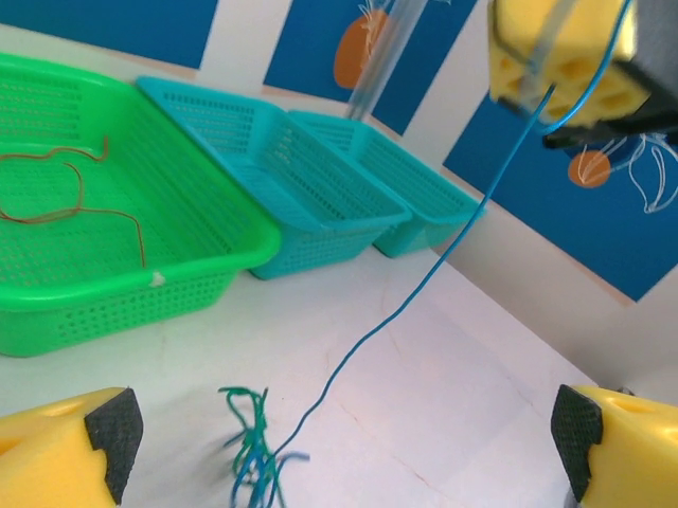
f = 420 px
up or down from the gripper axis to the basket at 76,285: down
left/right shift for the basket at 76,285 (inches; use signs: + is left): 6.4
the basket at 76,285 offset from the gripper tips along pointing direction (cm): 14.7
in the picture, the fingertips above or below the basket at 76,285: below
